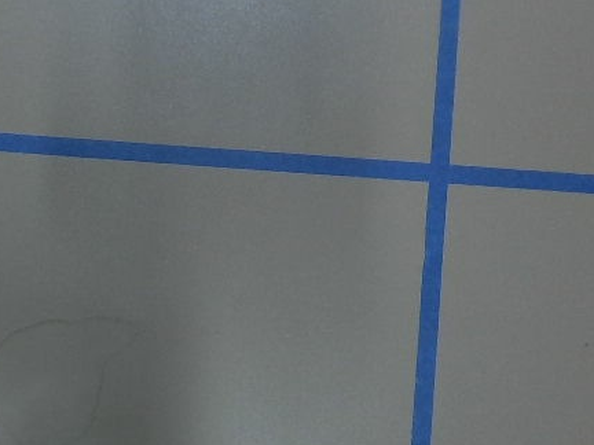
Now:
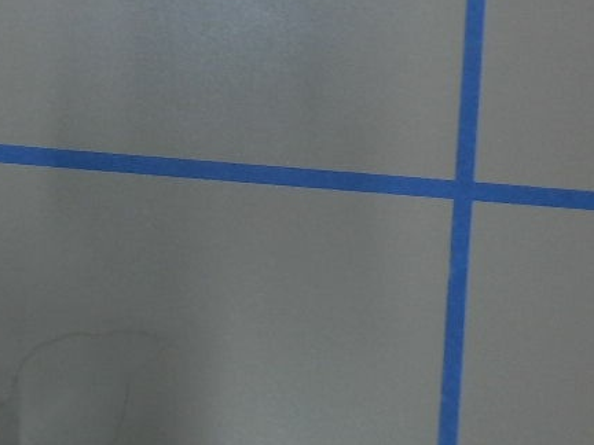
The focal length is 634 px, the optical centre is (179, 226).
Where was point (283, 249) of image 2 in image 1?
[259, 233]
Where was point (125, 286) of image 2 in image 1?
[100, 272]
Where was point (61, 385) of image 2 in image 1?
[35, 372]
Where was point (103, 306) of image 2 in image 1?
[78, 292]
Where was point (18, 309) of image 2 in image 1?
out of view
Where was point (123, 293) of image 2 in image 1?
[97, 279]
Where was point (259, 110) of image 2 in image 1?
[234, 94]
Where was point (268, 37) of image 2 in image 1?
[243, 20]
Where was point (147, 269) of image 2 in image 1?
[122, 255]
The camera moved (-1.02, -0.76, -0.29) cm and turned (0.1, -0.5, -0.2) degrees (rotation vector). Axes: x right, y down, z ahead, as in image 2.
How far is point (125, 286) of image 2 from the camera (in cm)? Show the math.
Same point in image 1: (100, 272)
Lens distortion: small
Without the rotation = (100, 272) rotated by (-0.1, 0.5, 0.2) degrees = (105, 273)
Disparity in x = 105 − 125 = -20 px
Pixels from centre = 105 − 179 = -74 px
Depth = (focal length × move right − pixels from centre × move ahead) / disparity = (634 × (-1.02) − (-74) × (-0.29)) / (-20) = (-646.68 − 21.46) / (-20) = -668.14 / (-20) = 33.4 cm
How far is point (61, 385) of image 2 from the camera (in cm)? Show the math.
Same point in image 1: (35, 372)
Lens distortion: small
Without the rotation = (35, 372) rotated by (-0.1, 0.5, 0.2) degrees = (40, 372)
Disparity in x = 40 − 61 = -21 px
Pixels from centre = 40 − 179 = -139 px
Depth = (focal length × move right − pixels from centre × move ahead) / disparity = (634 × (-1.02) − (-139) × (-0.29)) / (-21) = (-646.68 − 40.31) / (-21) = -686.99 / (-21) = 32.7 cm
